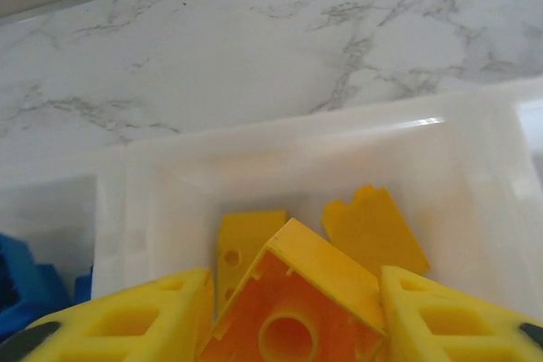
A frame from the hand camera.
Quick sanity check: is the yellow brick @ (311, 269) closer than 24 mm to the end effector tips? Yes
